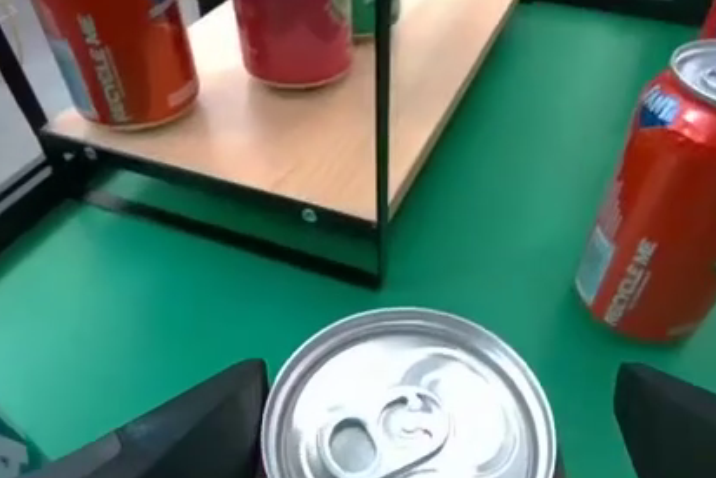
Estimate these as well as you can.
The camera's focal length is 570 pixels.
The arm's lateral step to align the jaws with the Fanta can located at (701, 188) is 100 millimeters to the right.
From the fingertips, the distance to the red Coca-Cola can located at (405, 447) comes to 16 millimeters.
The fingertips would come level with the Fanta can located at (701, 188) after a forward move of 105 millimeters.
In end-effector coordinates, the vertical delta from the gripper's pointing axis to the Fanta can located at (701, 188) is 20 millimeters up.
